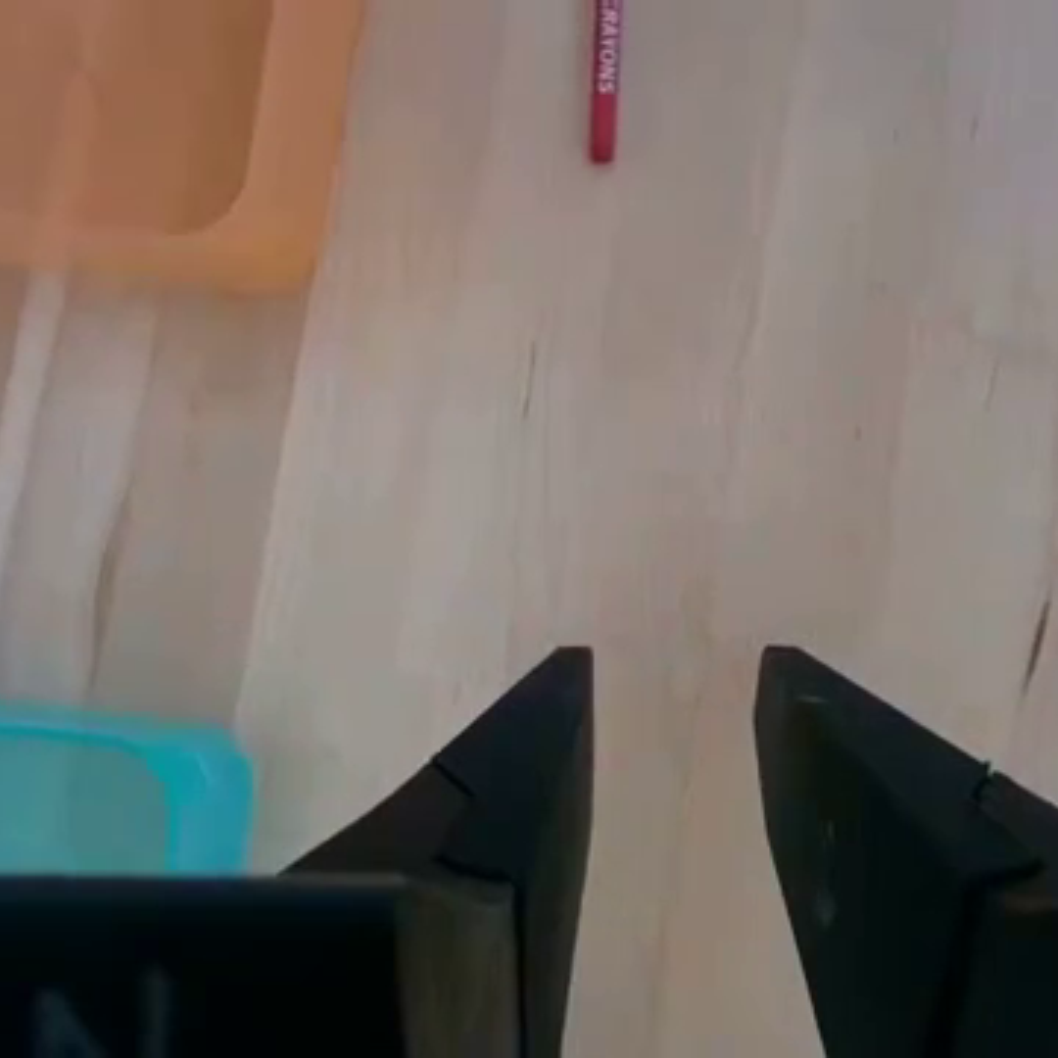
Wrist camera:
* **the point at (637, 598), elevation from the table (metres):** 0.000
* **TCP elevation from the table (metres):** 0.183
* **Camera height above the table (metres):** 0.293
